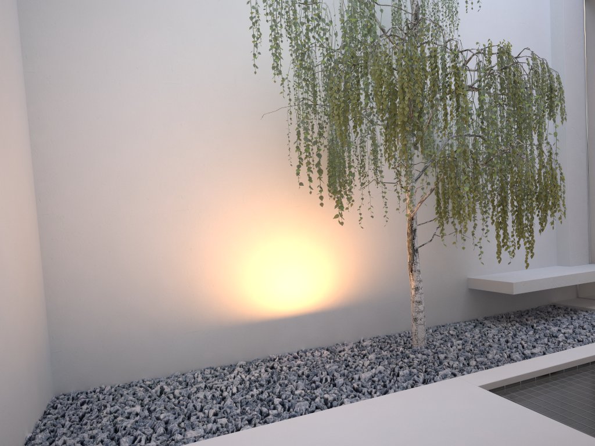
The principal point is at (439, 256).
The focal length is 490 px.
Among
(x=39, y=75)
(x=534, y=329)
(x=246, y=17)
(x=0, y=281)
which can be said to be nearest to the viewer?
(x=0, y=281)

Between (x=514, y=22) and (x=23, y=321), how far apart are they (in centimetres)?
457

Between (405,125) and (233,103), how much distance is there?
65.1 inches

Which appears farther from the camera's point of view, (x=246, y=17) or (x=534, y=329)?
(x=534, y=329)

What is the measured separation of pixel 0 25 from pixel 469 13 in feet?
11.4

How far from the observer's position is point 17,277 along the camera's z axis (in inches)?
98.3

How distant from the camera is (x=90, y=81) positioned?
125 inches

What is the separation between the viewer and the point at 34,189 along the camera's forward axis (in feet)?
9.98

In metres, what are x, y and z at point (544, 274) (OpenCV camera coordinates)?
(1.02, 0.17, 4.55)

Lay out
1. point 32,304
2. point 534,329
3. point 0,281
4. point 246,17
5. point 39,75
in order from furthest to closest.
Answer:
point 534,329, point 246,17, point 39,75, point 32,304, point 0,281

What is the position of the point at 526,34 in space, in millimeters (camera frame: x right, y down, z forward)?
(888, -2249, 4958)

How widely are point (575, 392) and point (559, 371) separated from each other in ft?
1.24

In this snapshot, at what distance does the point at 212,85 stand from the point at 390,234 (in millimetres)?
1782

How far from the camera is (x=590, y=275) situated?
4560 millimetres

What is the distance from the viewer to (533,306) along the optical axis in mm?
5125

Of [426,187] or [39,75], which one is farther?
[426,187]

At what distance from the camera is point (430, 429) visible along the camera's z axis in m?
2.18

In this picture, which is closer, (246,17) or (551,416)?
(551,416)

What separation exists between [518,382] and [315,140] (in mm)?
2208

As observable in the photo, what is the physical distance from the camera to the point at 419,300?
3.77 m

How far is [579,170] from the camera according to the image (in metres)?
5.14

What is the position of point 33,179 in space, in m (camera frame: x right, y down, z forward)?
(-2.50, -0.47, 3.03)

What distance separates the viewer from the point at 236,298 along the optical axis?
3.66m
